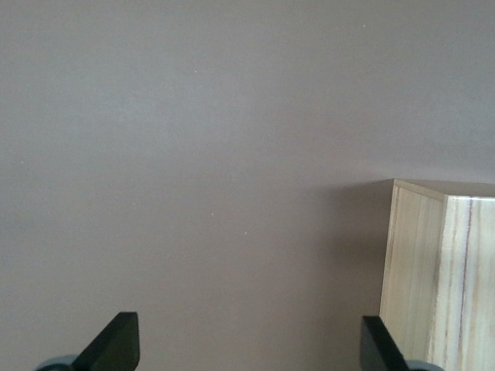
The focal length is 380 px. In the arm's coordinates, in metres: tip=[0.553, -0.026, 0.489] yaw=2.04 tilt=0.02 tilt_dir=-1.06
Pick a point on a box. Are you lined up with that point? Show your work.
Box: pixel (484, 287)
Where the gripper would land: (272, 205)
Error right in the image ≈ 0.258 m
Error up in the image ≈ -0.081 m
Image right, in the arm's axes = (cos(yaw), sin(yaw)) = (cos(2.04), sin(2.04)) = (-0.452, 0.892)
Image up, in the arm's axes = (-sin(yaw), cos(yaw)) = (-0.892, -0.452)
Move = error right * image right + error up * image up = 0.258 * (-0.452, 0.892) + (-0.081) * (-0.892, -0.452) = (-0.044, 0.267) m
New position = tip + move = (0.553, -0.026) + (-0.044, 0.267) = (0.509, 0.241) m
Length of the move = sqrt((-0.044)^2 + 0.267^2) = 0.271 m
Lined up (within 0.02 m)? 0.271 >= 0.02, so no
